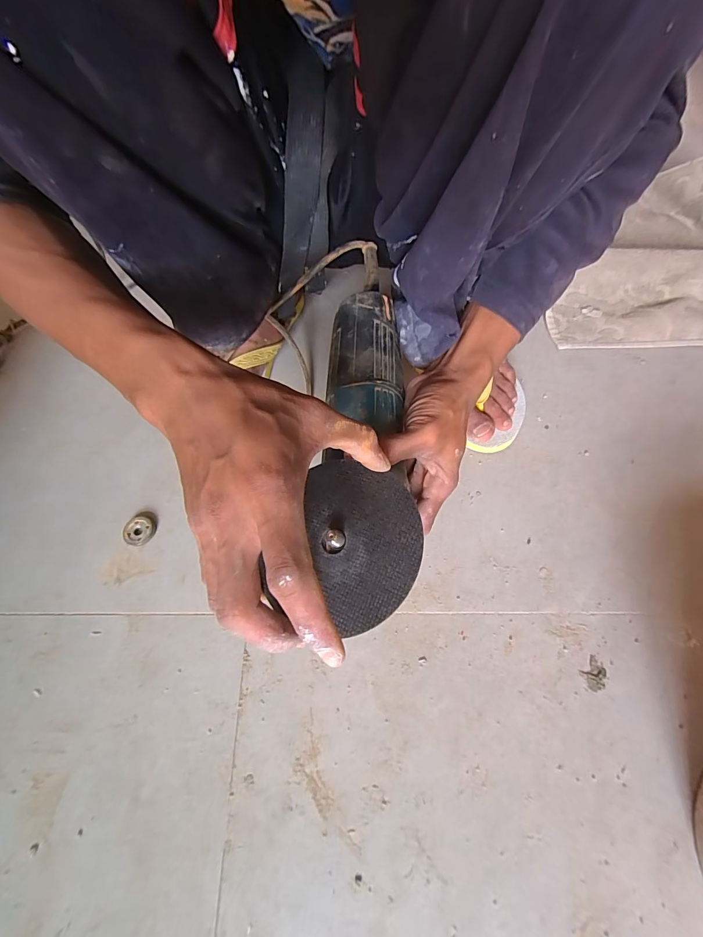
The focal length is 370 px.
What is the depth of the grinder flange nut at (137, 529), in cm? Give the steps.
Edges: (140, 512), (140, 546)
Real size ≈ 3.4 cm
Size in the image = 546 - 512 = 34 px
Depth = focal length * real size / size in the image = 370 * 3.4 / 34 = 37.0 cm
